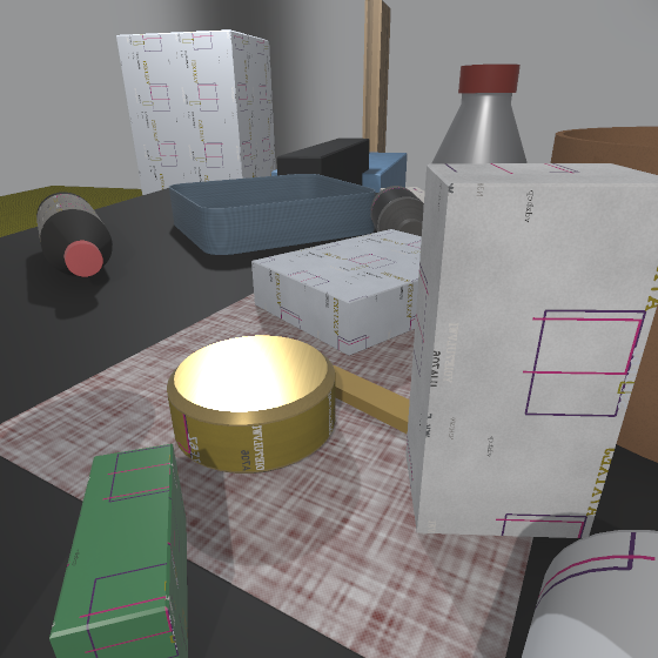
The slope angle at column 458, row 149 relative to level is 67 degrees.
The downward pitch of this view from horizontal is 25 degrees.
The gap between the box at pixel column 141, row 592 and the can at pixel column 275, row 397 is 3 centimetres.
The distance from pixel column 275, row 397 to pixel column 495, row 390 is 10 centimetres.
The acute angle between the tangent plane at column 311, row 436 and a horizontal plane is 90 degrees.
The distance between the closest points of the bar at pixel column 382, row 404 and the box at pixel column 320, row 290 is 3 centimetres.
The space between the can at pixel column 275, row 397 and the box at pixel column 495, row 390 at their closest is 4 centimetres.
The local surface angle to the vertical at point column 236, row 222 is 0 degrees.
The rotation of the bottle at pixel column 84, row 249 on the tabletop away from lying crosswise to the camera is 60 degrees.
